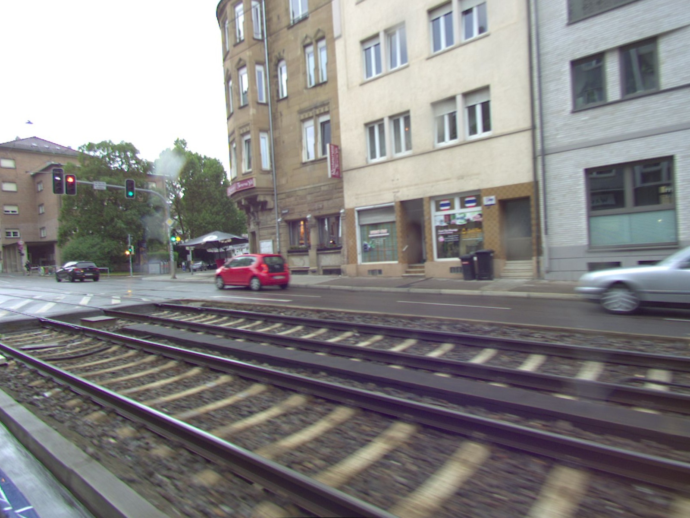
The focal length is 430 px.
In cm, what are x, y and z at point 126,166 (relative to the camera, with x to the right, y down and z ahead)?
(-2673, -1097, 5170)

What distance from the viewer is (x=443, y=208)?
17.1 meters

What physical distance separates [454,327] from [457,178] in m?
10.1

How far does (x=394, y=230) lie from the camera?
18.7m

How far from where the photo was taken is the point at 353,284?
686 inches

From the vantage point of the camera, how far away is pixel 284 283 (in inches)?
632

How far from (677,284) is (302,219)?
52.8 feet

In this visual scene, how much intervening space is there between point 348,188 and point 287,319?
11560 millimetres

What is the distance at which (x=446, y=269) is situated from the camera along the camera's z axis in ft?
55.0

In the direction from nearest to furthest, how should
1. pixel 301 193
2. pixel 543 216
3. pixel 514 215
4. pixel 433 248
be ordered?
1. pixel 543 216
2. pixel 514 215
3. pixel 433 248
4. pixel 301 193

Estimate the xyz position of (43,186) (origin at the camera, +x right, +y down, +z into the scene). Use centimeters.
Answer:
(-4420, -1027, 6153)

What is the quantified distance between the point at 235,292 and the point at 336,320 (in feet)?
30.3

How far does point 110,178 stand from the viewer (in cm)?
4991

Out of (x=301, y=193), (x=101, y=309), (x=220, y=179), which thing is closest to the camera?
(x=101, y=309)

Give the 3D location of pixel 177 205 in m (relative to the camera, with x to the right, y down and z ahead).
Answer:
(-30.40, -9.43, 77.07)

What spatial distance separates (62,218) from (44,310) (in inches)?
1656

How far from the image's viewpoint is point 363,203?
1924cm

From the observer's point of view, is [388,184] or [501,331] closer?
[501,331]

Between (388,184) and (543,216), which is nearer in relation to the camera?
(543,216)

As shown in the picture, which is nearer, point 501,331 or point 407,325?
point 501,331

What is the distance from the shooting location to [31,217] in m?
63.3

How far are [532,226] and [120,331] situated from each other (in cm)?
1328

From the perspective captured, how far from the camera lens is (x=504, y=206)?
52.0ft
